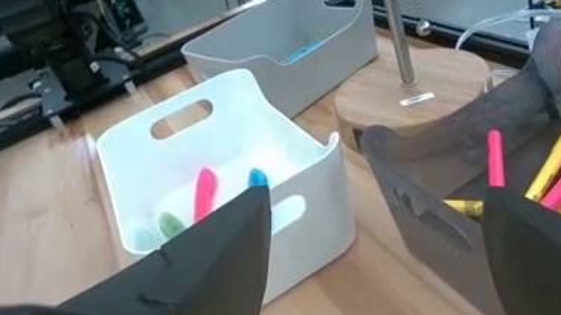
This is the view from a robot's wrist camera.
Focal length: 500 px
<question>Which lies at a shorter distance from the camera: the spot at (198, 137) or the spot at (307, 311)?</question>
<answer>spot at (307, 311)</answer>
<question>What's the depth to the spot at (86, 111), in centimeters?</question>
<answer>73.0</answer>
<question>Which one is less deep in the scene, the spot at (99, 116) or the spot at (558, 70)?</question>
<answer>spot at (558, 70)</answer>
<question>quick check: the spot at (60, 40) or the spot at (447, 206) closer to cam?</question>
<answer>spot at (447, 206)</answer>
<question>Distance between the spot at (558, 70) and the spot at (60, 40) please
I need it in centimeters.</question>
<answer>61.6</answer>
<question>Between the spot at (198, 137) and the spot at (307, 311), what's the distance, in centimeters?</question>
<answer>20.5</answer>
